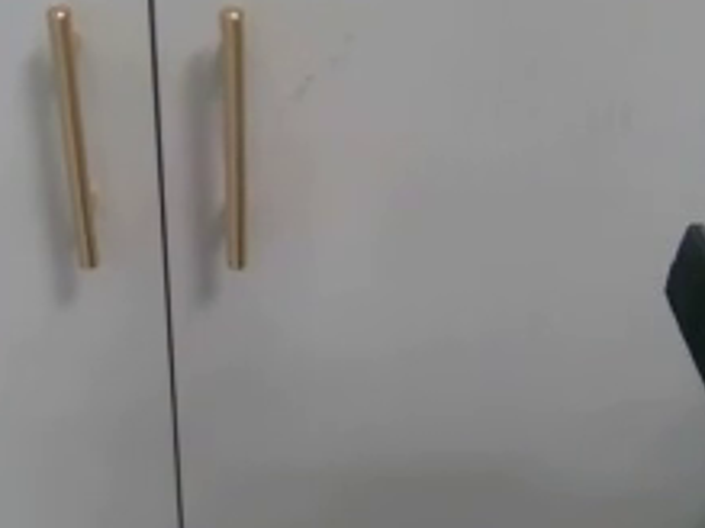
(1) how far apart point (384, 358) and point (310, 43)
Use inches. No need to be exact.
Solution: 8 in
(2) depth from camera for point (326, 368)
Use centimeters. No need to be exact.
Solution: Estimated at 65 cm.
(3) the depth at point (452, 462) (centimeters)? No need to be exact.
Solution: 71 cm or so.
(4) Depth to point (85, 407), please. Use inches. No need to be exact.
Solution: Estimated at 26 in.
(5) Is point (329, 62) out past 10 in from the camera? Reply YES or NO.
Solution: YES.
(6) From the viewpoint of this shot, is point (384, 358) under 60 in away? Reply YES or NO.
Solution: YES.
